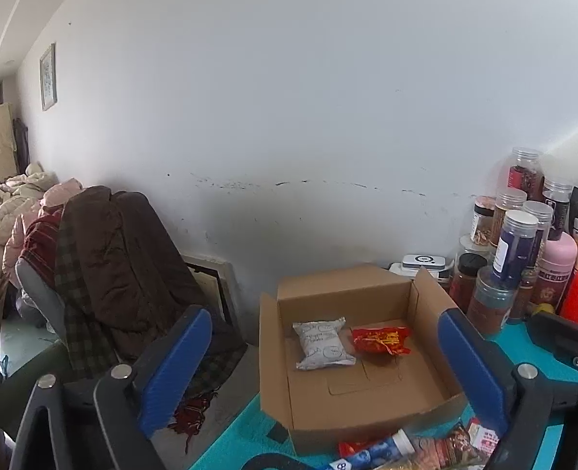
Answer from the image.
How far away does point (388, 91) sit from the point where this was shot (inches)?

20.9 inches

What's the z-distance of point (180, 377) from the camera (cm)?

8.6 centimeters

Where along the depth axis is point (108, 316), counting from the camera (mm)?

601 millimeters

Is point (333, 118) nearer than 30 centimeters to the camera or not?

no

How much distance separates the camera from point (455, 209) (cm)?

56.6 centimeters

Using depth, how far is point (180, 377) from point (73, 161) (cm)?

171.8 centimeters

